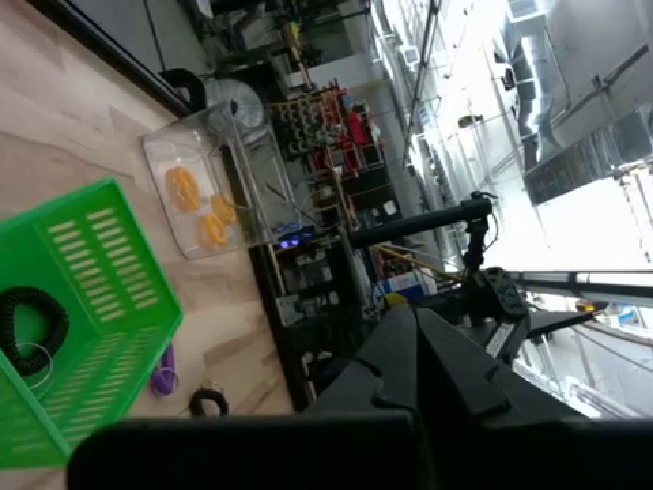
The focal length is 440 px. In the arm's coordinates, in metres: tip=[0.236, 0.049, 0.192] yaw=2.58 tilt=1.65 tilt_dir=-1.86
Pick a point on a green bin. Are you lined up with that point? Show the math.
Green bin: pixel (70, 249)
Spot straight below the gripper: left of the image
Error right in the image ≈ -0.074 m (measured in the arm's xy plane; from this camera angle, the point appears right of the landing spot)
Error up in the image ≈ 0.199 m
Image right, in the arm's axes = (cos(yaw), sin(yaw)) = (cos(2.58), sin(2.58)) = (-0.846, 0.533)
Image up, in the arm's axes = (-sin(yaw), cos(yaw)) = (-0.533, -0.846)
Move = error right × image right + error up × image up = -0.074 × (-0.846, 0.533) + 0.199 × (-0.533, -0.846) = (-0.043, -0.208) m
New position = tip + move = (0.236, 0.049) + (-0.043, -0.208) = (0.193, -0.159) m
Length of the move = √((-0.043)² + (-0.208)²) = 0.212 m
Lined up (within 0.02 m)? 0.212 ≥ 0.02, so no
